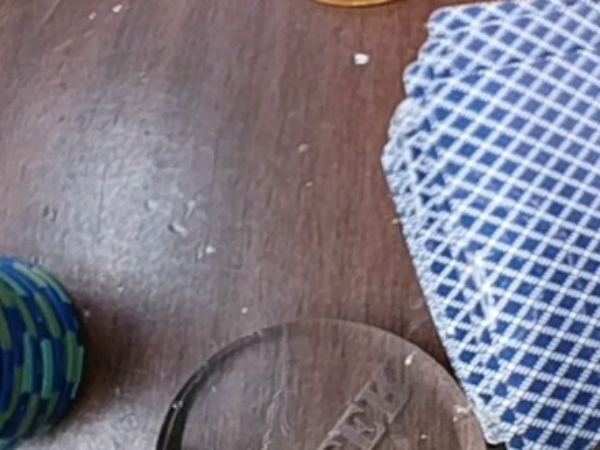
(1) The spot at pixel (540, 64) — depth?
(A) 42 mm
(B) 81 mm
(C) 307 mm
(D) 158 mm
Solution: B
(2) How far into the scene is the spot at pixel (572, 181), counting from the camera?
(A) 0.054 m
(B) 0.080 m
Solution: B
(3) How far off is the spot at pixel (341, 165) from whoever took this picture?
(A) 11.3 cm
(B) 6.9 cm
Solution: A
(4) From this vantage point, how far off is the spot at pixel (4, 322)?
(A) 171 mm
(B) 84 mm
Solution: B
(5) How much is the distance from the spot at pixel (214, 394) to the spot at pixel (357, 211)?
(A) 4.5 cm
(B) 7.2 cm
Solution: A
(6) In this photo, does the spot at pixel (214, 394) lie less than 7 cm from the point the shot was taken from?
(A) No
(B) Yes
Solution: A
